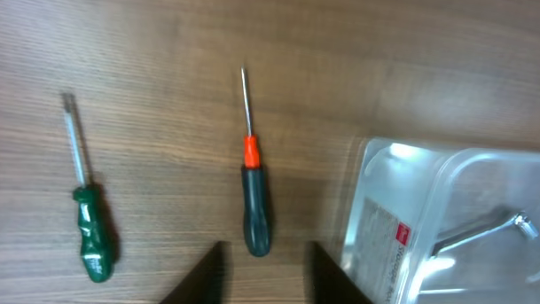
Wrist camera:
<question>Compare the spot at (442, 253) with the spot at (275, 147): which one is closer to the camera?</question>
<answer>spot at (275, 147)</answer>
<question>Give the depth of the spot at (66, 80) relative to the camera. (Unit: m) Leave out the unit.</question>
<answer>0.189</answer>
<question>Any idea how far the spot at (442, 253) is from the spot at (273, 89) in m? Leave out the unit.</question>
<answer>0.242</answer>
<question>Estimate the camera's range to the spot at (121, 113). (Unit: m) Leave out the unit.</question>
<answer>0.201</answer>
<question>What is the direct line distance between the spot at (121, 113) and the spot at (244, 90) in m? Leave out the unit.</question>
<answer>0.088</answer>
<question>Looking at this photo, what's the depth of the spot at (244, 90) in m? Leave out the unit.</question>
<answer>0.213</answer>
